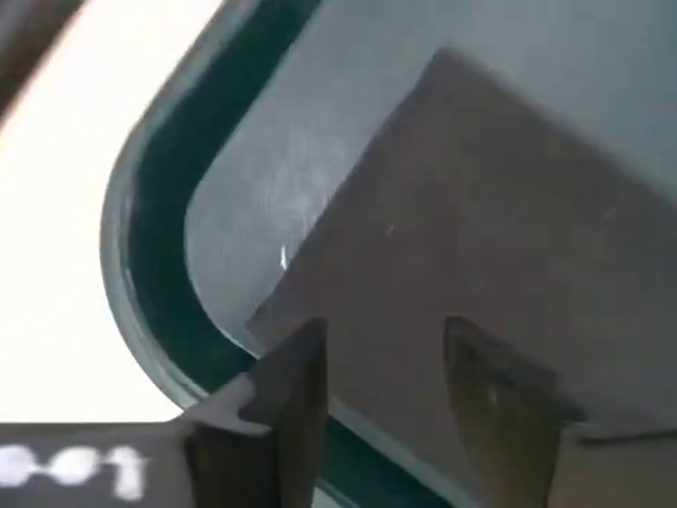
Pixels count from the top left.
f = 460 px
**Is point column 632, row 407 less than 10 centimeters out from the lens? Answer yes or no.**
No

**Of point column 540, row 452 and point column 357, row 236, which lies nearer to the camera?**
Point column 540, row 452

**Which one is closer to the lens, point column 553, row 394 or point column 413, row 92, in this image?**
Point column 553, row 394

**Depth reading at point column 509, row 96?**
15.5 centimeters

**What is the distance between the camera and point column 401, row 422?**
15.7 centimeters

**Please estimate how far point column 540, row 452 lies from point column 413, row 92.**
12.6 centimeters

